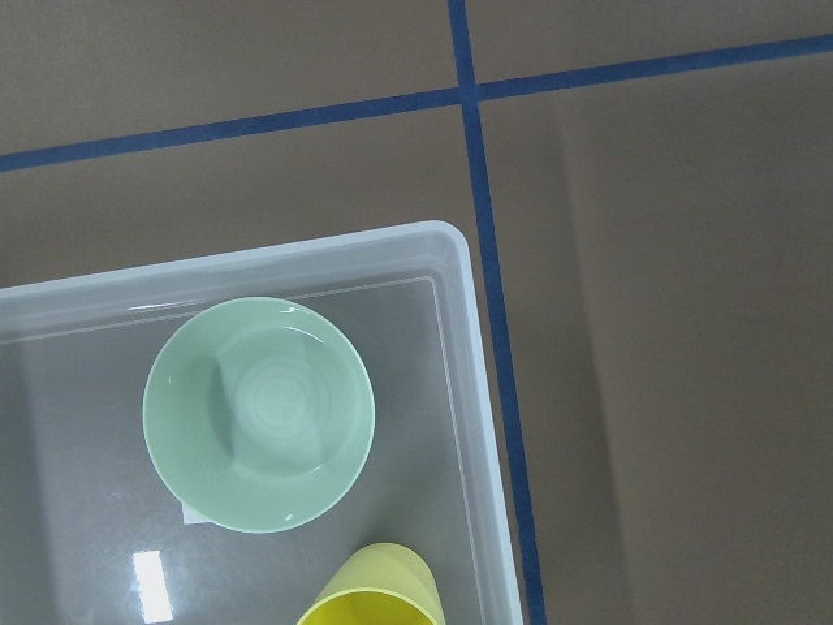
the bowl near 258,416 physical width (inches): 4.7
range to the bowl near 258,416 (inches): 13.7
